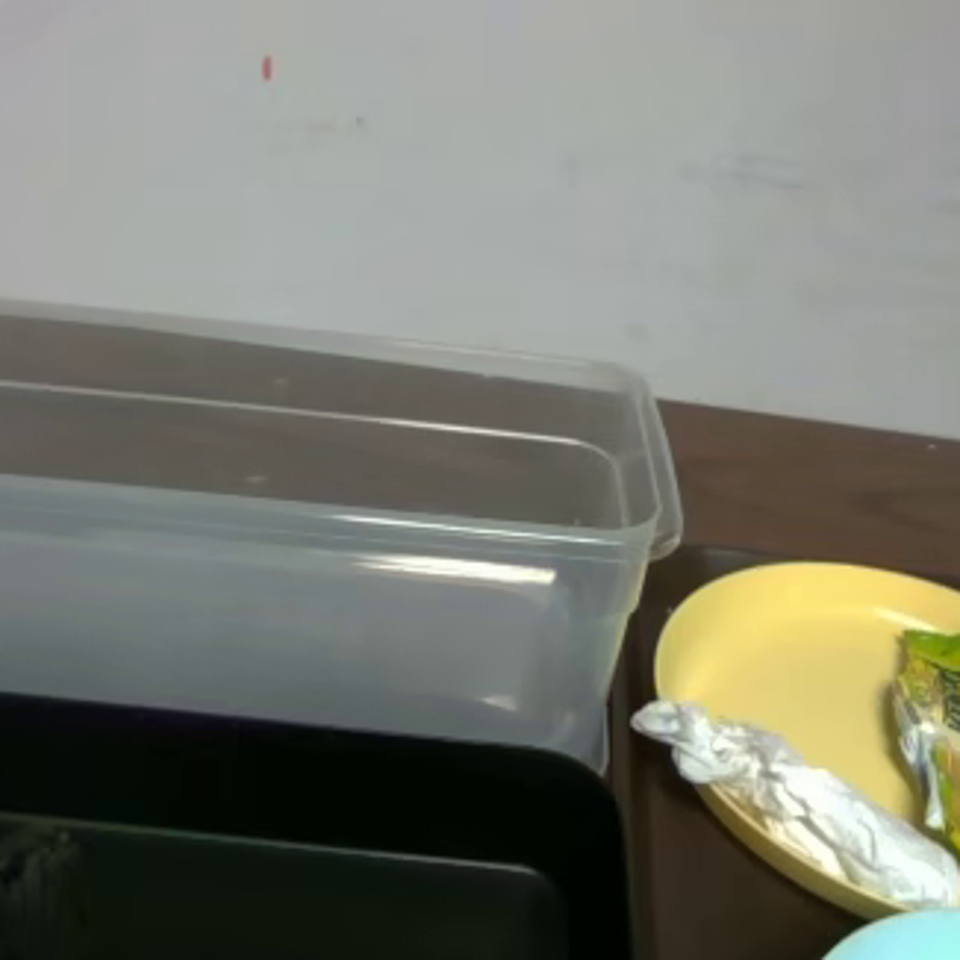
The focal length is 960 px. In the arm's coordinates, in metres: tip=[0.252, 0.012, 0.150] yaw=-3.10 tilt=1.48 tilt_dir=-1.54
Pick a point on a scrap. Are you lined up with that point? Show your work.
Scrap: at (802, 802)
Where the gripper would land if lowered straight down: below the picture
Error right in the picture: about 0.098 m
Error up in the picture: about 0.135 m
Picture right, in the arm's axes = (cos(yaw), sin(yaw)) = (cos(-3.10), sin(-3.10)) = (-0.999, -0.042)
Picture up, in the arm's axes = (-sin(yaw), cos(yaw)) = (0.042, -0.999)
Move = error right * picture right + error up * picture up = 0.098 * (-0.999, -0.042) + 0.135 * (0.042, -0.999) = (-0.092, -0.139) m
Goal = tip + move = (0.252, 0.012) + (-0.092, -0.139) = (0.160, -0.127) m
Distance to move = sqrt((-0.092)^2 + (-0.139)^2) = 0.167 m
Lined up (within 0.02 m)? 0.167 >= 0.02, so no
